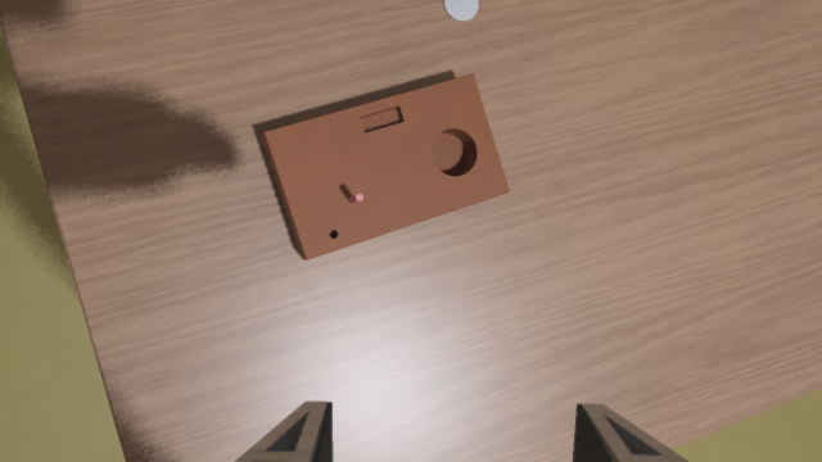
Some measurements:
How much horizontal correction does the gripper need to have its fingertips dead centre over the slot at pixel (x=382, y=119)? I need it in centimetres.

~12.5 cm

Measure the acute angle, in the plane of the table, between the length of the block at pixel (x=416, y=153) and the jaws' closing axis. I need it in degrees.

~19°

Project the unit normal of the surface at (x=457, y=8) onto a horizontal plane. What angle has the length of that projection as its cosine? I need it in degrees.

~90°

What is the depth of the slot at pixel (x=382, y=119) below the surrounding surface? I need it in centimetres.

~0.8 cm

